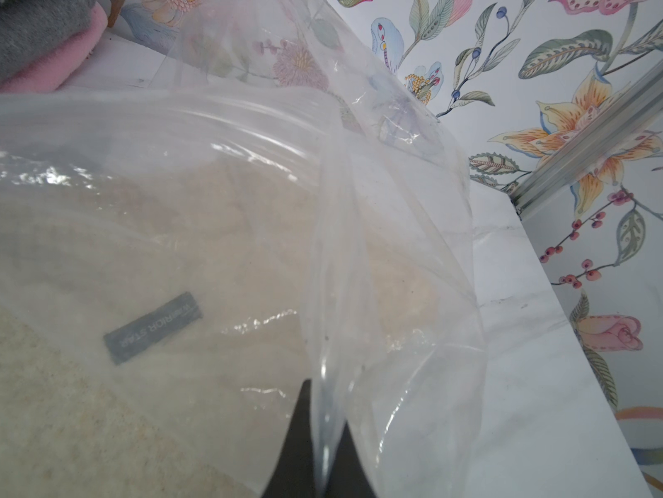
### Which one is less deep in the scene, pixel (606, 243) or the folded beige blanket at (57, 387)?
the folded beige blanket at (57, 387)

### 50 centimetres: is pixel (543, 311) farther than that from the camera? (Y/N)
N

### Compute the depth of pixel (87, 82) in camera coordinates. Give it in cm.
28.9 centimetres

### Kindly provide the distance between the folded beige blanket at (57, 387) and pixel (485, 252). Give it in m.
0.439 metres

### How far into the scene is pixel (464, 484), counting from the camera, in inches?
8.5 inches

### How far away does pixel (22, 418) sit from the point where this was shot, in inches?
5.0 inches

